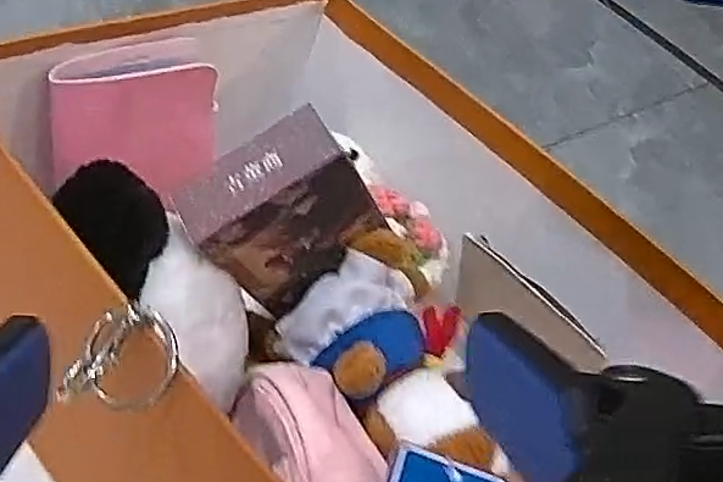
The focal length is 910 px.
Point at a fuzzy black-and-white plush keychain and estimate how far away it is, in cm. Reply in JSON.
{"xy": [120, 217], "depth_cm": 28.5}
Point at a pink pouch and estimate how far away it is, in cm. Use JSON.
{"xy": [295, 416], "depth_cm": 27.0}
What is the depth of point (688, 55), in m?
1.922
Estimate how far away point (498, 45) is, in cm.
166.0
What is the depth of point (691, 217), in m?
1.367
